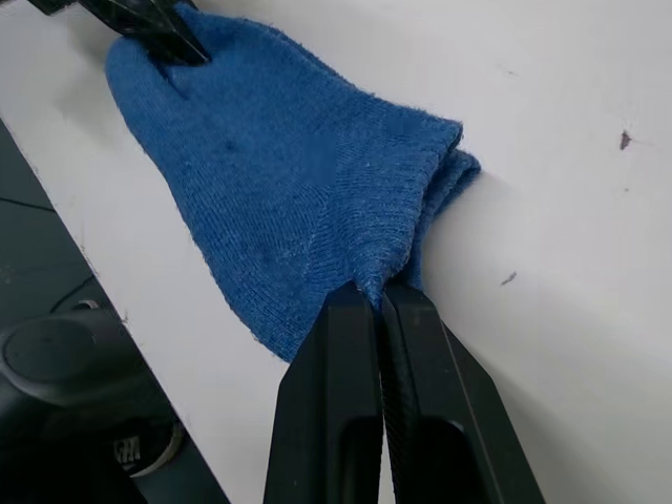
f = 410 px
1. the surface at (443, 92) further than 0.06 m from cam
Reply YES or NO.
YES
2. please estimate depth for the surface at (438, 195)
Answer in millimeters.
~122 mm
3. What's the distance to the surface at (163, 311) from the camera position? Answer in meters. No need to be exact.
~0.14 m
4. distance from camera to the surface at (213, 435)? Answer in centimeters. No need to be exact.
~12 cm
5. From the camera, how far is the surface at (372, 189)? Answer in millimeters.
~116 mm
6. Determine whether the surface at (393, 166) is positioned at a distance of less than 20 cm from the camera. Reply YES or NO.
YES
